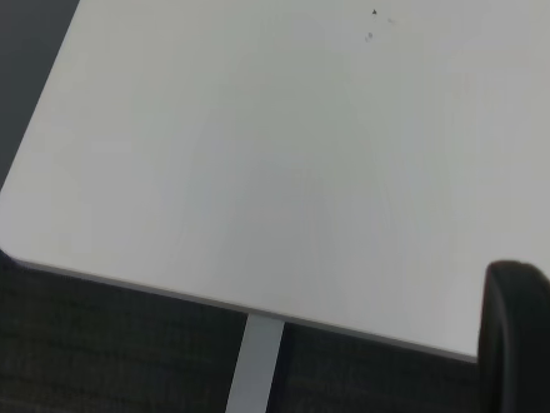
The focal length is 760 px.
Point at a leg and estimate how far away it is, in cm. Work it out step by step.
Pixel: (250, 386)
Opposite edges: (235, 369), (271, 376)
Size in pixels = √((271 - 235)² + (376 - 369)²) = 37 px
Physical size ≈ 6.5 cm
Distance from the camera = focal length × physical size / size in pixels = 760 × 6.5 / 37 = 133.5 cm
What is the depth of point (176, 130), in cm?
53.3
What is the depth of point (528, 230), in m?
0.496
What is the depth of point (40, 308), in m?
1.449
